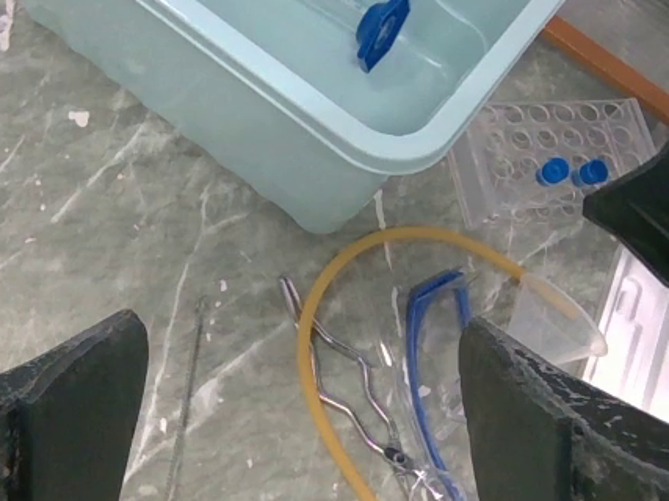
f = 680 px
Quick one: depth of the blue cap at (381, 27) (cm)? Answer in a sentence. Looking through the camera, the blue cap at (381, 27) is about 42.9 cm away.
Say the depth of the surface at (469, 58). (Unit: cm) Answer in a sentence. The range from the camera to the surface at (469, 58) is 44.3 cm.
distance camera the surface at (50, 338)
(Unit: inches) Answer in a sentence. From where the picture was taken, the surface at (50, 338) is about 13.9 in away.
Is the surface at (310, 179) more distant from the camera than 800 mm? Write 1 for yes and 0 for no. 0
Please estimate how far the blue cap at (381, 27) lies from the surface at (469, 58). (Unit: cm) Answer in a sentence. The blue cap at (381, 27) and the surface at (469, 58) sit about 6.2 cm from each other.
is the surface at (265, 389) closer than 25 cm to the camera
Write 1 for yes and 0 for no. 0
